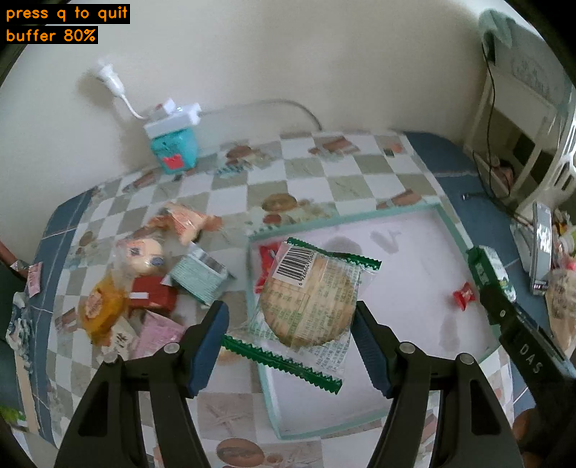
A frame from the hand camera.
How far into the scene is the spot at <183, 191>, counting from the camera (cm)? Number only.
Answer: 36.9
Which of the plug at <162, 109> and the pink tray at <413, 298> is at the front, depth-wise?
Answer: pink tray
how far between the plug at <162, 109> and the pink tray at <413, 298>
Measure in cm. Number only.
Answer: 49.3
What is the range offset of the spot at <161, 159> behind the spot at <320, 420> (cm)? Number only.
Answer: 19.0
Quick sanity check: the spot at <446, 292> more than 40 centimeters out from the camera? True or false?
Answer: false
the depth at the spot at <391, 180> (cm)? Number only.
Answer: 34.4
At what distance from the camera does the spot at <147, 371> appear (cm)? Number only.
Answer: 6.0
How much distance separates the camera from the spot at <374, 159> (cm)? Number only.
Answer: 37.8
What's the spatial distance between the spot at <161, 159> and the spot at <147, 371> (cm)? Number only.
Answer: 42.5
